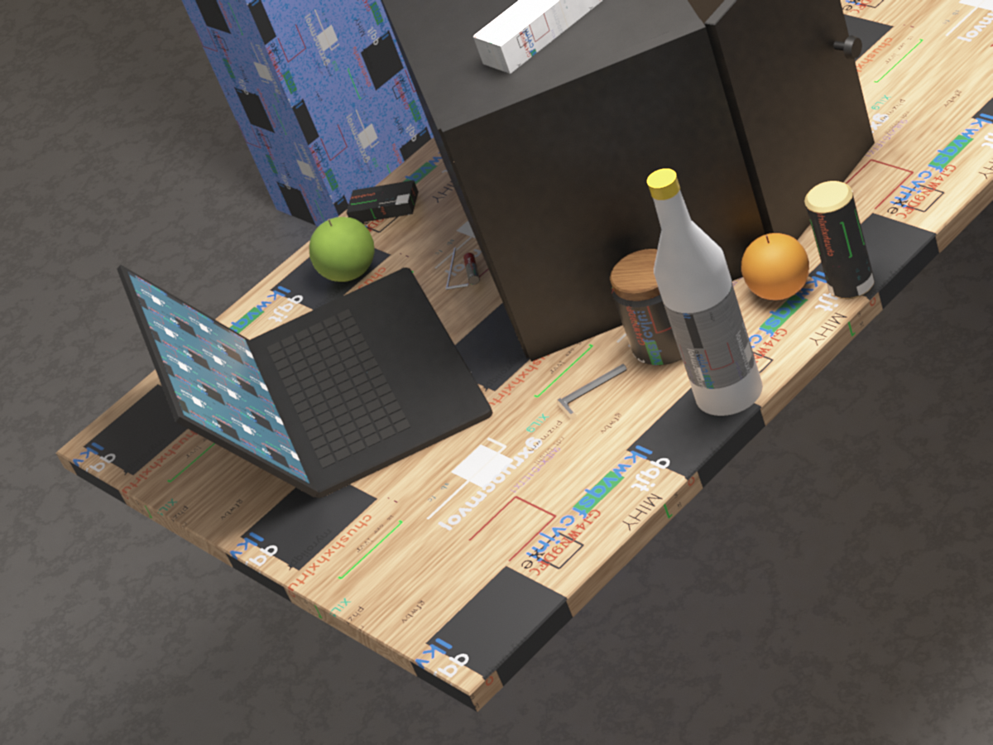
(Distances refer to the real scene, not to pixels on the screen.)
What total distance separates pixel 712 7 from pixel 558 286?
65.6cm

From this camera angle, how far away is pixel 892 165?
2.77 metres

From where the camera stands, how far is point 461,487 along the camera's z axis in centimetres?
256.8

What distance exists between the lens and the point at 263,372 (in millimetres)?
2813

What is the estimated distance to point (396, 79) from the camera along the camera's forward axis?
412.6 cm

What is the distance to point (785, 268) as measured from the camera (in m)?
2.60

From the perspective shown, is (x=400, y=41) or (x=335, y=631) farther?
(x=335, y=631)

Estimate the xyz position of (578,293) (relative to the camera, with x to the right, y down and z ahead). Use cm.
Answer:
(9.4, -9.1, 265.4)

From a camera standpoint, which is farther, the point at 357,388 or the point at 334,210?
the point at 334,210

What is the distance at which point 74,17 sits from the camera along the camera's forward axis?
513.0cm

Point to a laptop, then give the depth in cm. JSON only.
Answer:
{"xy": [314, 381], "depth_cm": 277.0}

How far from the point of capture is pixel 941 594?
10.240 feet

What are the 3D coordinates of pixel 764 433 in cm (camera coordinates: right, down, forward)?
(40.1, 9.1, 346.2)

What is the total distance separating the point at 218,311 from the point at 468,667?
73.55 inches

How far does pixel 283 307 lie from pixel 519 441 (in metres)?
0.47

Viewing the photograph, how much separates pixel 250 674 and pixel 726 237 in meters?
1.15

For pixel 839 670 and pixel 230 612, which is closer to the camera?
pixel 839 670

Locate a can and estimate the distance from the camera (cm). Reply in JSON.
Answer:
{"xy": [839, 239], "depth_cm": 255.1}

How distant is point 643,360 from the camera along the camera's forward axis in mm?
2622
